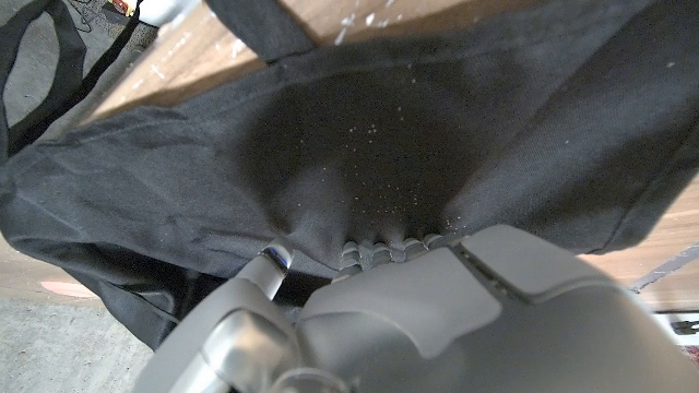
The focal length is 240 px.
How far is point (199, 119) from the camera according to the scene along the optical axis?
0.090m

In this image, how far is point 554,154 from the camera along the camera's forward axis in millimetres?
92

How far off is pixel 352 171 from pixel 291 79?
0.133 feet

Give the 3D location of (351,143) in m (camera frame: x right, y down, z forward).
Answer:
(0.003, -0.021, 0.093)

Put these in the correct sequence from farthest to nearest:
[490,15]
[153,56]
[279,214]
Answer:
[279,214], [153,56], [490,15]

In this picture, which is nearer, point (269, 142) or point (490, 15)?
point (490, 15)

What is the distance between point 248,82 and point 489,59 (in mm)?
74

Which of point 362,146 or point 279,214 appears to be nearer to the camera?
point 362,146

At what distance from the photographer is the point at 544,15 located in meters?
0.066

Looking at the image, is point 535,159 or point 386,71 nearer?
point 386,71

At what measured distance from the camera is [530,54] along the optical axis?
0.219 feet

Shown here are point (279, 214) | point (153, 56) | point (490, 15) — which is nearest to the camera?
point (490, 15)

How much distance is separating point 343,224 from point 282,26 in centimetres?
8.1

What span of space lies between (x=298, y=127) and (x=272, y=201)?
0.042 m

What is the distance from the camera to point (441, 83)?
0.244 feet

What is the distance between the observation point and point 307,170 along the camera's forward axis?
0.343 feet

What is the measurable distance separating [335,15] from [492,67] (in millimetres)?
49

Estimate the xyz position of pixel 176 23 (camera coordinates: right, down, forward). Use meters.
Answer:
(-0.056, -0.056, 0.082)

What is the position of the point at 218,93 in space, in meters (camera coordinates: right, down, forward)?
(-0.044, -0.036, 0.086)

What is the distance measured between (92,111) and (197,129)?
4.9 cm

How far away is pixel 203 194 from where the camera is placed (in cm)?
12.1

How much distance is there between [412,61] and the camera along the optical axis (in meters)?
0.071

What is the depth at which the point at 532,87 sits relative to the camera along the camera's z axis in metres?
0.073
